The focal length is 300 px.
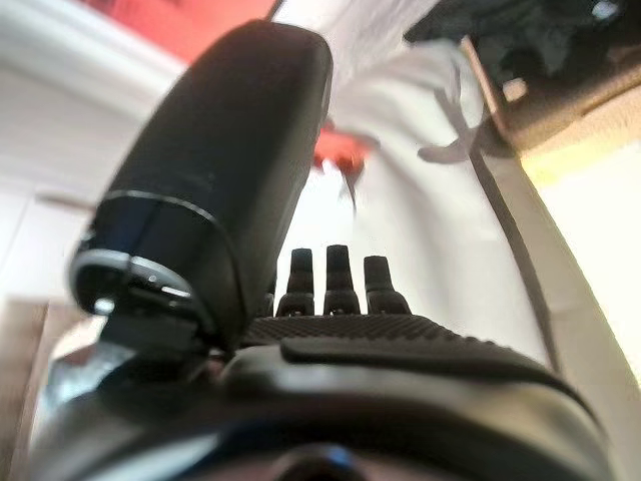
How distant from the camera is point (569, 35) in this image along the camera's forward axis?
1.620 ft

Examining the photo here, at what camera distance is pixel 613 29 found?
17.85 inches

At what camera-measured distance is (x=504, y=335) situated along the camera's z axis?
0.35m

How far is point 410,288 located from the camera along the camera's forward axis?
37.6cm

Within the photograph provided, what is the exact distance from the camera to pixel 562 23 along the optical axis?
0.50 metres
